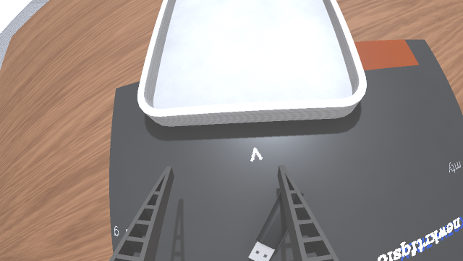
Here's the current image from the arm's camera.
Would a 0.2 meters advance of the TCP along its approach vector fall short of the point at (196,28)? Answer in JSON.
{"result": false}

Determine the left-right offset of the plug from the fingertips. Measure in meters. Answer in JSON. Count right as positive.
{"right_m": 0.027}

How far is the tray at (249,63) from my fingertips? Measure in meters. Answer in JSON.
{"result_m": 0.090}

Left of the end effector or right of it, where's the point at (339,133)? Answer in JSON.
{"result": "right"}

